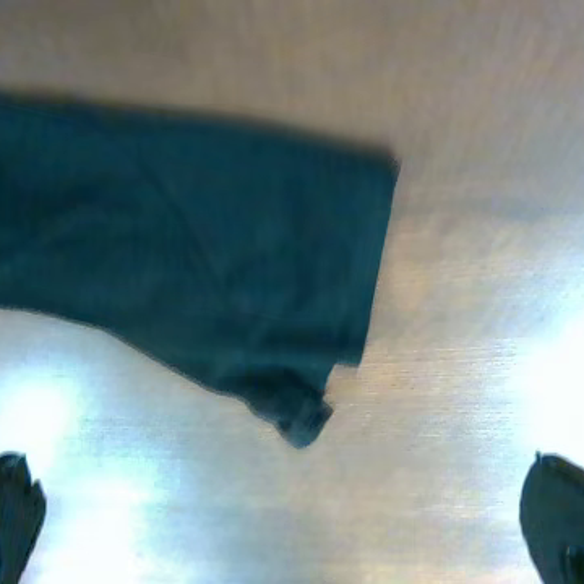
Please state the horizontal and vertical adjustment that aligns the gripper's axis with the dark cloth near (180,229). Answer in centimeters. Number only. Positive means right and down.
[-6.1, 2.7]
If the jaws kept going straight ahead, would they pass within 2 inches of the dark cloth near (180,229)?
No.
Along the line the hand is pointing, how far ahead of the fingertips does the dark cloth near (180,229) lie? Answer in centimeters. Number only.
23.2
